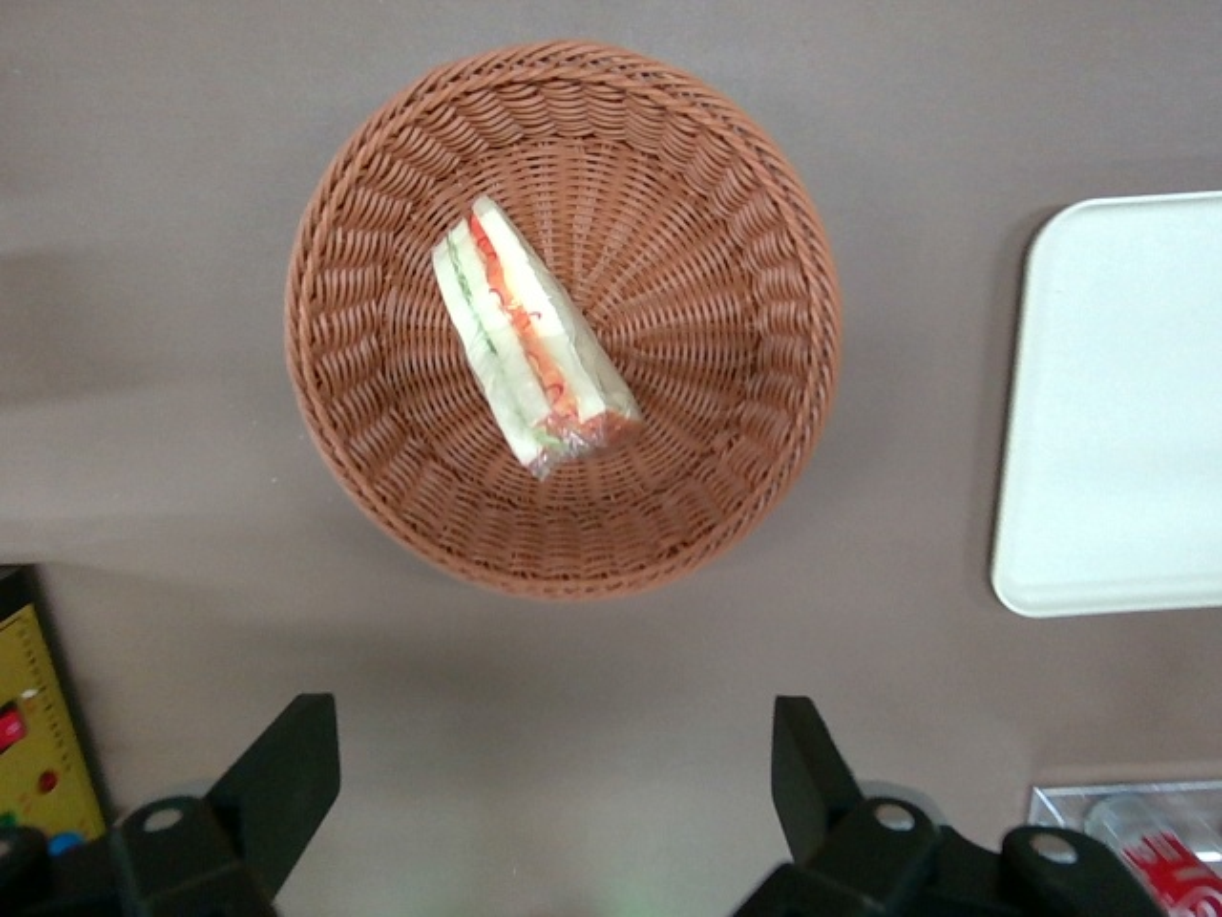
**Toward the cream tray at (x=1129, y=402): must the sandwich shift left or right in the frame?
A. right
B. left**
A. right

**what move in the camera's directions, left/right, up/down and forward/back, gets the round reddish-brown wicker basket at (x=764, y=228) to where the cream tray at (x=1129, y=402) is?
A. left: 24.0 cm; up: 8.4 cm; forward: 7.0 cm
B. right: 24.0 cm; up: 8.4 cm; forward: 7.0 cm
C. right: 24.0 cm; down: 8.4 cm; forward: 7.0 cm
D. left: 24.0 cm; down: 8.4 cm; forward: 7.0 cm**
C. right: 24.0 cm; down: 8.4 cm; forward: 7.0 cm

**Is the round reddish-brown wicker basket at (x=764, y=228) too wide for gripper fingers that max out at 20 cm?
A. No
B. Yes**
B. Yes

